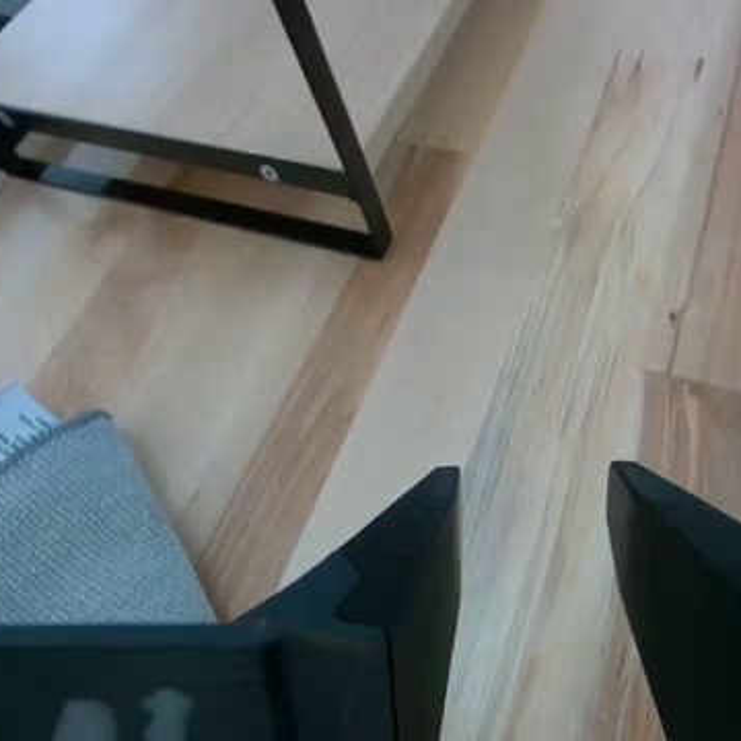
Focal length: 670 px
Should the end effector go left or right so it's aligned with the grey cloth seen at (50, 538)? left
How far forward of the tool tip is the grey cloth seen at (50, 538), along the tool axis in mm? 66
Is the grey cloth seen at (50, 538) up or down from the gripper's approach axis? down
